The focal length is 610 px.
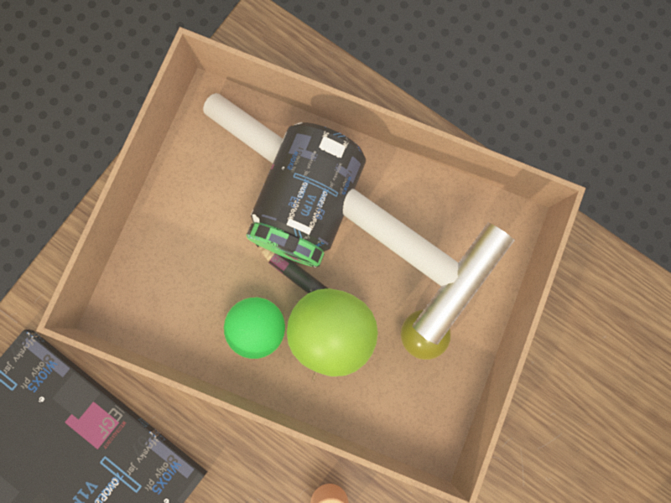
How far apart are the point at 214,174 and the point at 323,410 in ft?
0.848

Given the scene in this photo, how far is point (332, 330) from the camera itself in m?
0.511

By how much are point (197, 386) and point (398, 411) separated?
194 mm

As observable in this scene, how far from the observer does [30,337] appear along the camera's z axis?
0.572 meters

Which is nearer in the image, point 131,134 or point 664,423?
point 131,134

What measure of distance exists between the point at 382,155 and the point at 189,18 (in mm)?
840

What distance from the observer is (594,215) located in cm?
124.7

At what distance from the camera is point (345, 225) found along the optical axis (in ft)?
2.008

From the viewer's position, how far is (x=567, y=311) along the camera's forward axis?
24.03 inches

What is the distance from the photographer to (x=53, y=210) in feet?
3.976

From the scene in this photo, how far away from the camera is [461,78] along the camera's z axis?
1278 mm

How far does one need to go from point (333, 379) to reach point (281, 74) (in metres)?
0.294

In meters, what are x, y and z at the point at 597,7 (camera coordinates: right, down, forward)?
(0.567, -0.527, 1.311)

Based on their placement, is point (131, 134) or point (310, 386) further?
point (310, 386)

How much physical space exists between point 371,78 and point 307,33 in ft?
0.275

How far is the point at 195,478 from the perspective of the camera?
55.9 cm

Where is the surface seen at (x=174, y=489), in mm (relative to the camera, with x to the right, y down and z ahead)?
(-148, 219, 557)

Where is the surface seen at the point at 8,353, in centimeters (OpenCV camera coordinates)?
(-30.7, 9.6, 56.9)

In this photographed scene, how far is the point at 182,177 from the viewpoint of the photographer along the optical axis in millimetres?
613

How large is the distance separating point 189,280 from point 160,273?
0.095 ft
